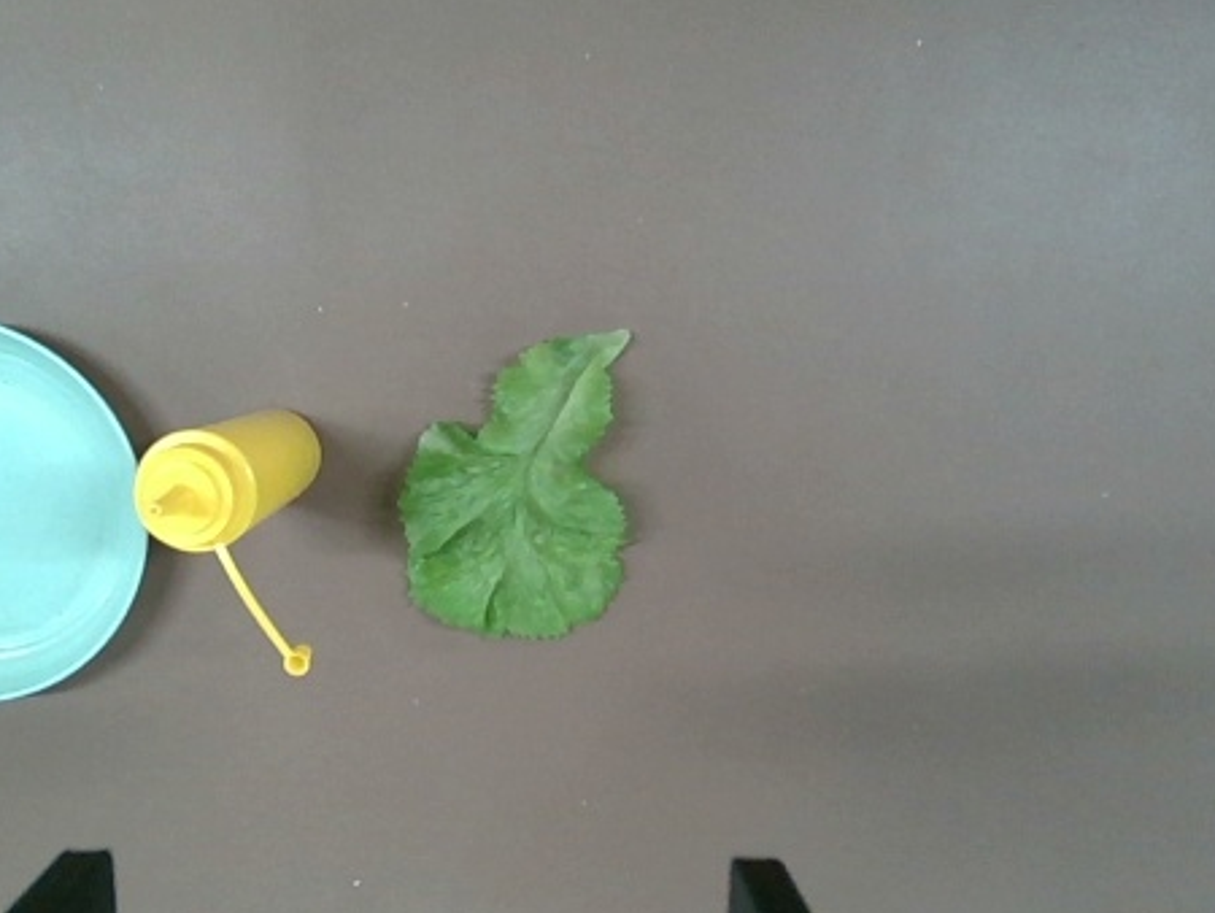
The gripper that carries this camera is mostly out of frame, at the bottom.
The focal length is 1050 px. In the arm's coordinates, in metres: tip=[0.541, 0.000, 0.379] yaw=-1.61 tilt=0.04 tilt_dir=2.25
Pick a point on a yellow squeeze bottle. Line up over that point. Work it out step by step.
Yellow squeeze bottle: pixel (214, 482)
Going straight down, the gripper lands at: (493, 515)
Error right in the picture ≈ -0.099 m
Error up in the picture ≈ 0.035 m
Picture right, in the arm's axes = (cos(yaw), sin(yaw)) = (cos(-1.61), sin(-1.61)) = (-0.039, -0.999)
Picture up, in the arm's axes = (-sin(yaw), cos(yaw)) = (0.999, -0.039)
Move = error right × picture right + error up × picture up = -0.099 × (-0.039, -0.999) + 0.035 × (0.999, -0.039) = (0.039, 0.098) m
Goal = tip + move = (0.541, 0.000) + (0.039, 0.098) = (0.580, 0.098) m
Distance to move = √(0.039² + 0.098²) = 0.105 m
Lined up already (within 0.02 m)? 0.105 ≥ 0.02, so no
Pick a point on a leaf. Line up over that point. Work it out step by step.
Leaf: pixel (514, 536)
Going straight down, the gripper lands at: (493, 515)
Error right in the picture ≈ 0.010 m
Error up in the picture ≈ -0.012 m
Picture right, in the arm's axes = (cos(yaw), sin(yaw)) = (cos(-1.61), sin(-1.61)) = (-0.039, -0.999)
Picture up, in the arm's axes = (-sin(yaw), cos(yaw)) = (0.999, -0.039)
Move = error right × picture right + error up × picture up = 0.010 × (-0.039, -0.999) + (-0.012) × (0.999, -0.039) = (-0.012, -0.010) m
Goal = tip + move = (0.541, 0.000) + (-0.012, -0.010) = (0.529, -0.010) m
Distance to move = √((-0.012)² + (-0.010)²) = 0.016 m
Lined up already (within 0.02 m)? 0.016 < 0.02, so yes
